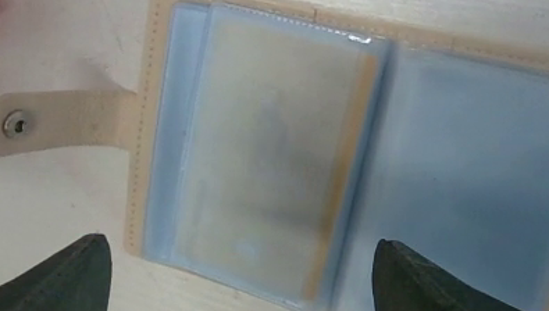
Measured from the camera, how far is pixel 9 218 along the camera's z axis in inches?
9.93

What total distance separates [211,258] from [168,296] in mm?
34

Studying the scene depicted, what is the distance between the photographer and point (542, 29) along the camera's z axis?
178 millimetres

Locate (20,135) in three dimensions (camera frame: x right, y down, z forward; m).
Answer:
(-0.085, -0.007, 0.199)

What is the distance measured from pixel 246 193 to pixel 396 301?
9.0cm

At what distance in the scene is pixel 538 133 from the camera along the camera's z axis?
181 millimetres

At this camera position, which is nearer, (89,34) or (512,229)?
(512,229)

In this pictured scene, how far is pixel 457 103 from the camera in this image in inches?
7.25

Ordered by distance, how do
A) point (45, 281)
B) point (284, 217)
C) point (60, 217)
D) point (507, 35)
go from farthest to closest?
point (60, 217) > point (284, 217) > point (507, 35) > point (45, 281)

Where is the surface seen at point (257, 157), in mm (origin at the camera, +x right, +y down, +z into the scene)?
(-6, 1, 203)

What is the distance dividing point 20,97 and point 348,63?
107 millimetres

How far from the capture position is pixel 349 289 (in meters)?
0.206

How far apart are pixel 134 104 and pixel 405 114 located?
0.097 m

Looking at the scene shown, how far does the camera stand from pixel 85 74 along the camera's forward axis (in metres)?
0.226

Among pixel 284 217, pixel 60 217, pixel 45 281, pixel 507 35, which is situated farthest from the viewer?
pixel 60 217

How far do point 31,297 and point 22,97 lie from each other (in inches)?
4.57

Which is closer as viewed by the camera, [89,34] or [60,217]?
[89,34]

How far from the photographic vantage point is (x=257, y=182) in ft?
0.670

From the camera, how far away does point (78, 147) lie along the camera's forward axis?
23.4 centimetres

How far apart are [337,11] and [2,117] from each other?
0.113 meters

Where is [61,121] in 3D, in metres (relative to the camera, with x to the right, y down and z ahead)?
(-0.075, -0.012, 0.211)

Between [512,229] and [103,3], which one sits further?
[103,3]

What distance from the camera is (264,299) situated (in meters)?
0.214
